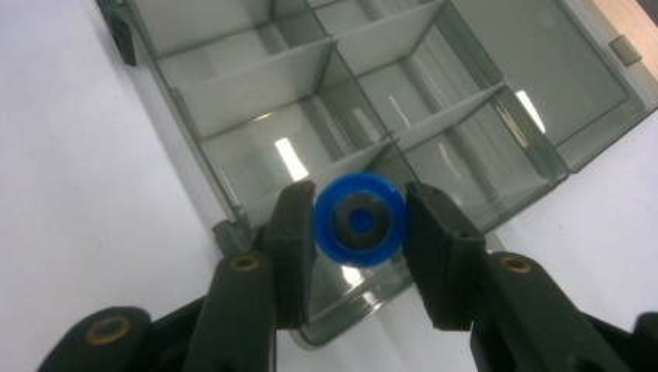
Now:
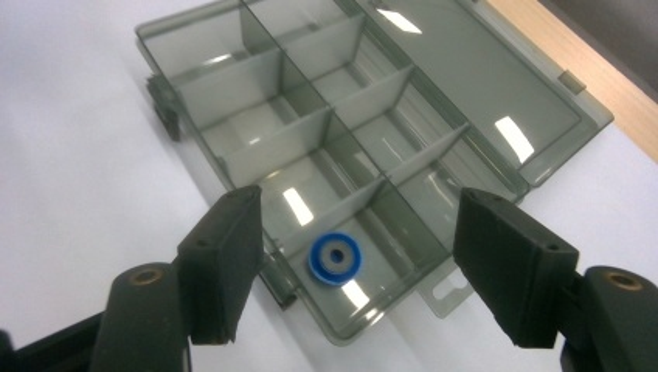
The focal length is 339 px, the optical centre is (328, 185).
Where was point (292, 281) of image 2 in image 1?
hidden
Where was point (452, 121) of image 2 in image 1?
[482, 79]
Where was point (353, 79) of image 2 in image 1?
[363, 12]
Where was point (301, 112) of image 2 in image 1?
[293, 43]
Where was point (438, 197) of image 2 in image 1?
[449, 171]
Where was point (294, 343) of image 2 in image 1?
hidden
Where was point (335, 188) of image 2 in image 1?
[328, 147]
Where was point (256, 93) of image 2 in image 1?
[241, 15]
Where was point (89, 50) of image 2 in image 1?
out of view
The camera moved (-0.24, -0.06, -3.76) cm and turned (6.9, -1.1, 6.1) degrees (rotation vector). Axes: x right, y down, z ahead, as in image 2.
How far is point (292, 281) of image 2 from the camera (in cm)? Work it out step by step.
Same point in image 1: hidden, so can't triangulate
Depth ≈ 14.1 cm
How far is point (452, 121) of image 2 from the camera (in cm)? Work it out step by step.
Same point in image 1: (482, 79)
Lens distortion: small
Without the rotation = (482, 79) rotated by (-6.9, 1.1, -6.1) degrees = (475, 106)
Parallax in x = 475 − 452 = 23 px
Pixels from centre = 475 − 328 = 147 px
Depth = (focal length × move right − pixels from centre × move ahead) ÷ parallax = (339 × (-0.24) − 147 × (-3.76)) ÷ 23 = (-81.36 − (-552.72)) ÷ 23 = 471.36 ÷ 23 = 20.5 cm
